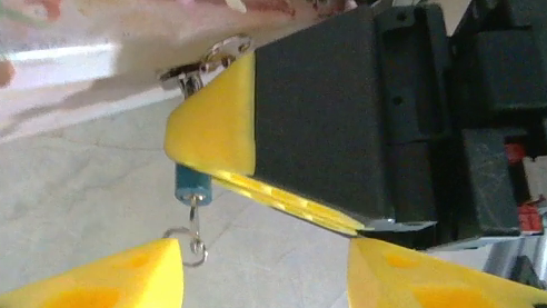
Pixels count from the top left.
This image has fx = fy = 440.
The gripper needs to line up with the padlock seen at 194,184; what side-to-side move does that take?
left 0.021 metres

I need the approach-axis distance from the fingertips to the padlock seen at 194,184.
0.040 metres

